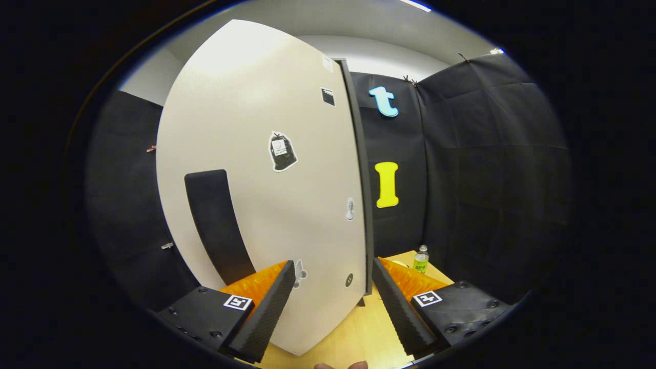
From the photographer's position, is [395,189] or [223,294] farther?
[395,189]

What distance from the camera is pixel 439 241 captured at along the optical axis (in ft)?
3.060

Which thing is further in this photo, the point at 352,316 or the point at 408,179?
the point at 408,179

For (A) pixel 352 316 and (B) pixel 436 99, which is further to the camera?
(B) pixel 436 99

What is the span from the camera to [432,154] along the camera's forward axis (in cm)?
92.2

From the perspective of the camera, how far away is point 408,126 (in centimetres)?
90.4

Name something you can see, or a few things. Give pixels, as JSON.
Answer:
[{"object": "green label", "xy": [421, 259]}, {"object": "shoe cabinet door", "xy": [266, 154]}, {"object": "long black handle strip", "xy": [218, 225]}, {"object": "light wooden table", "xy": [369, 333]}]

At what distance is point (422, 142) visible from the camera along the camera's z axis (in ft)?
3.041

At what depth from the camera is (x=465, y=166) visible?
0.720 metres

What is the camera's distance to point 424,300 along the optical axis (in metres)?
0.064

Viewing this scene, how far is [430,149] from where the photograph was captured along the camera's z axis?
0.927 meters

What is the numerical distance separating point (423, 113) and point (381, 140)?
1.442ft

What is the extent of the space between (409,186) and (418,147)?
28.9 centimetres

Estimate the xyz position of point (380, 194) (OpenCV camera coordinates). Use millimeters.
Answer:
(278, 21, 925)

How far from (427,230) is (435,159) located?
1.822ft

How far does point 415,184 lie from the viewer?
95.3 cm

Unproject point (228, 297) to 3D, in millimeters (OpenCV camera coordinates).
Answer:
(-62, 73, 66)

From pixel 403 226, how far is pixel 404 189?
270 mm
